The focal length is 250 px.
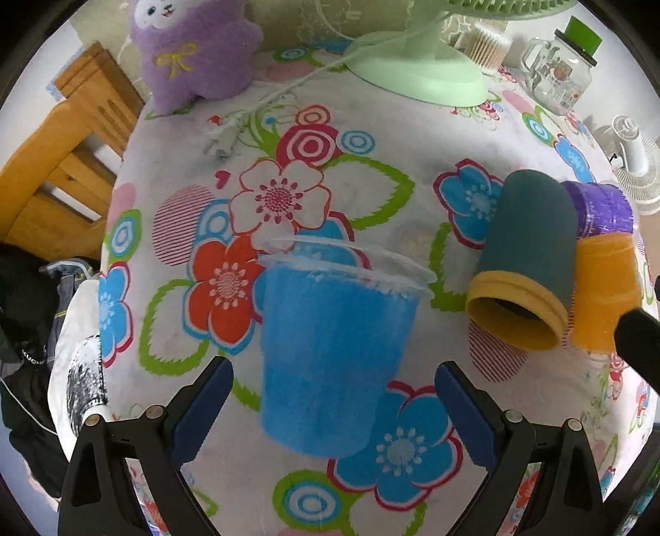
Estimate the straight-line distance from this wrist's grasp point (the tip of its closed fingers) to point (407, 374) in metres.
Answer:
0.047

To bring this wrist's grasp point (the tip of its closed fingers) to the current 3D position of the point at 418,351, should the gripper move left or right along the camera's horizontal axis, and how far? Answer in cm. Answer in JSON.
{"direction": "right", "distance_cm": 5.0}

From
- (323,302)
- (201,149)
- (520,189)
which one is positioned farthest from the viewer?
(201,149)

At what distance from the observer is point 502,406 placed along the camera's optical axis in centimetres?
12.8

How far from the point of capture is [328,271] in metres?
0.082

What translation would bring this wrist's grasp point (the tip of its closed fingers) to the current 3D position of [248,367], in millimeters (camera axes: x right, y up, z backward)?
(-49, -13, -8)

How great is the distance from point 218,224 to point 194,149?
0.092 meters

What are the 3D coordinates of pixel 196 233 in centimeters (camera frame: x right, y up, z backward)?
(-9.6, 3.8, -15.8)

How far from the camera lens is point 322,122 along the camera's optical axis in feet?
0.584

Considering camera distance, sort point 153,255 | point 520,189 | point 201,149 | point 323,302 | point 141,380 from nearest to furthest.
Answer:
point 323,302 → point 520,189 → point 141,380 → point 153,255 → point 201,149

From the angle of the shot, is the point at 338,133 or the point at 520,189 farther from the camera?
the point at 338,133

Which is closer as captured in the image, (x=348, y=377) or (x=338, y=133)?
(x=348, y=377)

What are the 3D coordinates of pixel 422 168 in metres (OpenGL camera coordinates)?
(0.067, 0.089, -0.166)

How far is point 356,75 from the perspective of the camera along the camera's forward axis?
196 mm

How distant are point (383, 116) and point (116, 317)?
0.906ft

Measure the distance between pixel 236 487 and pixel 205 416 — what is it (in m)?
0.093

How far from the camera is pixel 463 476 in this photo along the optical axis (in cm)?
11.8

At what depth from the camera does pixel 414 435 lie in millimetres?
127

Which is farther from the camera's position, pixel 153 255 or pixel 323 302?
pixel 153 255

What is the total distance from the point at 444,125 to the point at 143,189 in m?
0.277

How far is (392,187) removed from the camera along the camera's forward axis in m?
0.162

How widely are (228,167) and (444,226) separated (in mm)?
165

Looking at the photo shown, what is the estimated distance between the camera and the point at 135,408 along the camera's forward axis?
5.13 inches

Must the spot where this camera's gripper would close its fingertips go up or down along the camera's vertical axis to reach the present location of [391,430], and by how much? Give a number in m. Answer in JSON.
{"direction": "down", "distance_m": 0.049}

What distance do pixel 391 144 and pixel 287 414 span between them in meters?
0.192

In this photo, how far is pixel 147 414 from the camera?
61 mm

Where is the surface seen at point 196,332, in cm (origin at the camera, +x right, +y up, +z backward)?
(-8.6, -2.9, -14.3)
